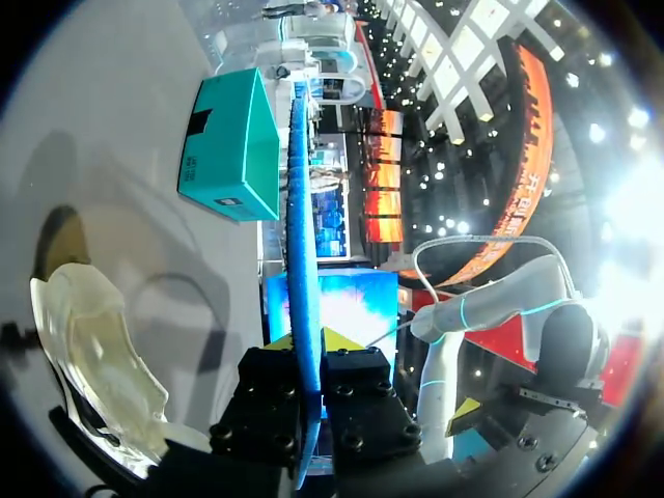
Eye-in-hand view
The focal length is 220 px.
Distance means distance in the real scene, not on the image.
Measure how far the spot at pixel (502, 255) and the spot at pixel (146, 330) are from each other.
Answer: 5.71 meters
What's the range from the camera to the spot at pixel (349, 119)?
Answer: 6.38 meters
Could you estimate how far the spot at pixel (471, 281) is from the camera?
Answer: 4.78 meters
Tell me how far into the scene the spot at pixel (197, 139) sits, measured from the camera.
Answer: 0.34 meters
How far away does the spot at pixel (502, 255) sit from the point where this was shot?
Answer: 3.88 meters
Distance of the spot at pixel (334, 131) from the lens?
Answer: 6.37 meters
